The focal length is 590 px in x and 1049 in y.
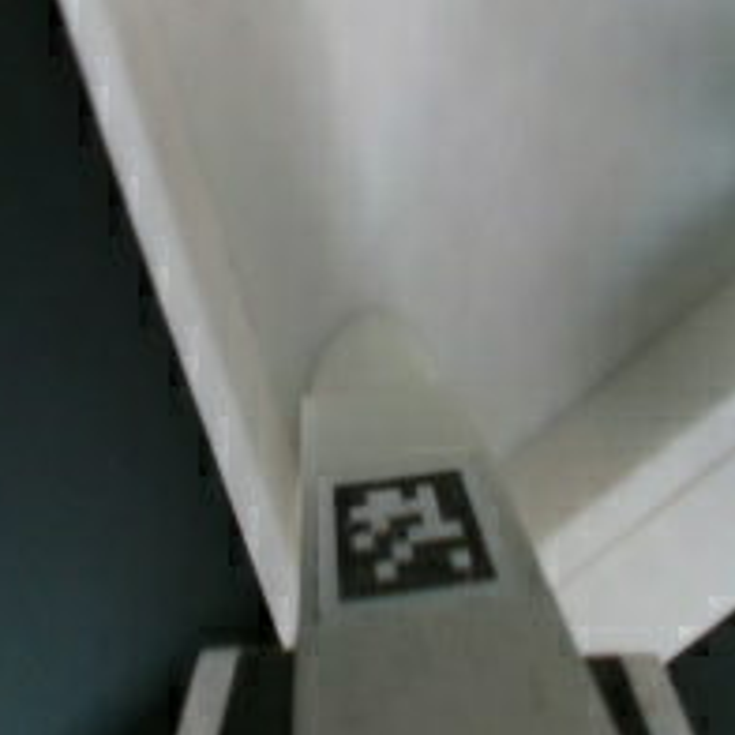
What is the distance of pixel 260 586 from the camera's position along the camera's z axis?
6.01 inches

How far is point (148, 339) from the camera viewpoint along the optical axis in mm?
140

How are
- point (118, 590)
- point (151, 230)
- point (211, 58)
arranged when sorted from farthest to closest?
point (118, 590) > point (211, 58) > point (151, 230)

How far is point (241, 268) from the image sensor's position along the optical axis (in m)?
0.135

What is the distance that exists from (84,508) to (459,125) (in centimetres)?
10.3

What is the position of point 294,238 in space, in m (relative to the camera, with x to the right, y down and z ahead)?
(-0.016, -0.016, 0.134)

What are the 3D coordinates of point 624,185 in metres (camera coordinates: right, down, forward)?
(0.058, -0.023, 0.134)

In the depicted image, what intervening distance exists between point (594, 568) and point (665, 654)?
2.0cm

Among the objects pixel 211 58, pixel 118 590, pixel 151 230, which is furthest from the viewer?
pixel 118 590

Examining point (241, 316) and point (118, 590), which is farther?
point (118, 590)

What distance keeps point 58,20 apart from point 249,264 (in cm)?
4.8

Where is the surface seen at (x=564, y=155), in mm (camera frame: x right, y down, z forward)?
(44, -27, 132)

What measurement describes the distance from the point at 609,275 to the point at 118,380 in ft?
0.381

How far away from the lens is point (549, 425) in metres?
0.142

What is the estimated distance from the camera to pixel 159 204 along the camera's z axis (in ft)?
0.350

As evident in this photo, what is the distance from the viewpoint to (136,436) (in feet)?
0.474

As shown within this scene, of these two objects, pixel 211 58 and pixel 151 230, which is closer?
pixel 151 230

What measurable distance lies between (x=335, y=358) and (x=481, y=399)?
0.036 meters

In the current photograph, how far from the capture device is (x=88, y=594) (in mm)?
151

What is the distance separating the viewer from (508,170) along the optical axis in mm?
132

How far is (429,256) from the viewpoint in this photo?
0.444 ft

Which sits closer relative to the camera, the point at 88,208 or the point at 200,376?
the point at 200,376

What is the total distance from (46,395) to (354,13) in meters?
0.087
